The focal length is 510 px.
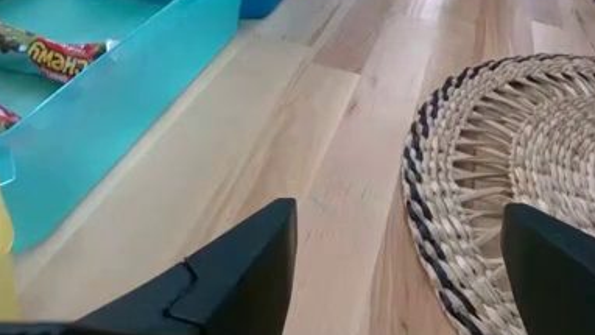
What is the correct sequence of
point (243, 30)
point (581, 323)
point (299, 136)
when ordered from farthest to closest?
point (243, 30) → point (299, 136) → point (581, 323)

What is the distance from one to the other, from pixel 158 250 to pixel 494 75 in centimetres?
27.0

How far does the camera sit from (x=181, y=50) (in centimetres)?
31.0

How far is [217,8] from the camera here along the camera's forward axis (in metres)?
0.340

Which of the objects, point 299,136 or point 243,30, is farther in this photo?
point 243,30

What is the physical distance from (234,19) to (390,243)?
8.47 inches

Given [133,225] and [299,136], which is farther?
[299,136]

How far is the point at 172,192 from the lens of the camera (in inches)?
10.49

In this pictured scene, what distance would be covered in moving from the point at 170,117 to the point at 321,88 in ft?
0.332

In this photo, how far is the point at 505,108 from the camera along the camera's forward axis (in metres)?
0.337

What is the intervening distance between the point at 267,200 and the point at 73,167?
9.0 cm

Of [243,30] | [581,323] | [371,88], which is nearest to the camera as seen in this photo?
[581,323]

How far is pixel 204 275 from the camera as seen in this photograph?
74 millimetres

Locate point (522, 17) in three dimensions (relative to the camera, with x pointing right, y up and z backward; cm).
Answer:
(22.2, 14.8, -46.6)

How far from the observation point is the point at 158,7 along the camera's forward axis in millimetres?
414

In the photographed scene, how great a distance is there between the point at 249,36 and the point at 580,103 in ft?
0.842

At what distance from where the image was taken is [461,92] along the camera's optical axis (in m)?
0.347

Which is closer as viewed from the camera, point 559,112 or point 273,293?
point 273,293

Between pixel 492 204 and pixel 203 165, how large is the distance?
15.9cm

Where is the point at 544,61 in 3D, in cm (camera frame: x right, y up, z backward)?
(20.4, 8.8, -39.1)

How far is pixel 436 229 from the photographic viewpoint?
0.249m

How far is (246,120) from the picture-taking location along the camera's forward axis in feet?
1.034

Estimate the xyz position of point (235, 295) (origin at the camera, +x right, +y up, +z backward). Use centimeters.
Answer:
(-0.8, -1.7, -7.1)
